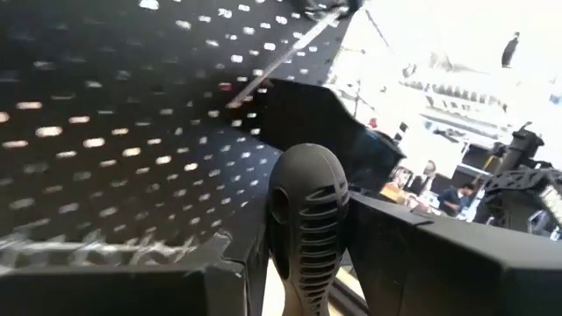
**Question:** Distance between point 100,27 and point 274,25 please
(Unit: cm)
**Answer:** 13.9 centimeters.

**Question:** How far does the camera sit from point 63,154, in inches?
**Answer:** 7.4 inches.

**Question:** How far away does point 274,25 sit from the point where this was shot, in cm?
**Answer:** 25.6 centimeters.

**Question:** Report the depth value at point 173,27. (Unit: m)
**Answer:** 0.204 meters.

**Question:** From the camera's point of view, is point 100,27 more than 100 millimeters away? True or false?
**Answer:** True.

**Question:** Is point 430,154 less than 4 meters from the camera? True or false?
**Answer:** True.

